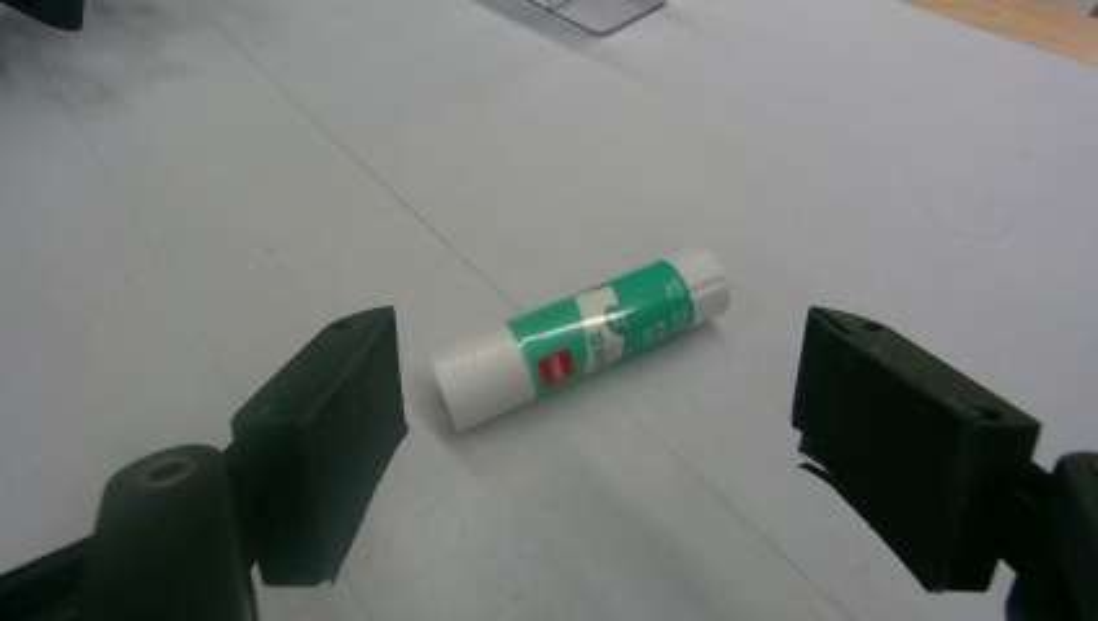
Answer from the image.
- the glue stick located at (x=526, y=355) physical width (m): 0.024
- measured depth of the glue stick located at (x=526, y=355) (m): 0.168
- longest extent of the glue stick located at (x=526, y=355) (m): 0.095
